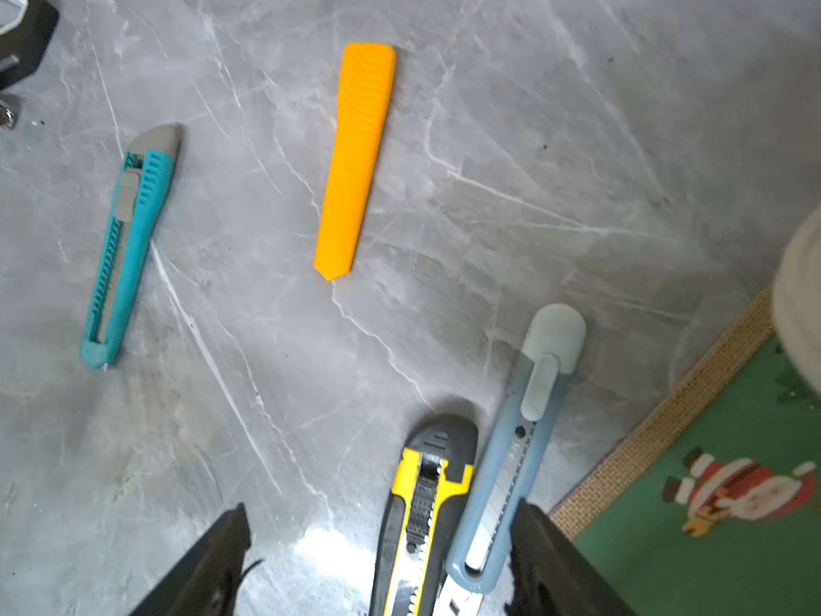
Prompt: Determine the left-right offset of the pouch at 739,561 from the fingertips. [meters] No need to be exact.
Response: 0.12 m right

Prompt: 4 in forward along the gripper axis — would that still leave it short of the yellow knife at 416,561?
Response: no

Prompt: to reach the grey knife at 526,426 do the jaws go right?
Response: yes

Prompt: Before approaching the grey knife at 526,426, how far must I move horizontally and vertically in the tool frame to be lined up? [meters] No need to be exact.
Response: 0.08 m right, then 0.05 m down

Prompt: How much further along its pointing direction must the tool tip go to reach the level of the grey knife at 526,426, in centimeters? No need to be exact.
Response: 9 cm

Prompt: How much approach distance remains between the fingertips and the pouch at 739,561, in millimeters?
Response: 12 mm

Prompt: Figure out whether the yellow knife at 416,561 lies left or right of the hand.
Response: right

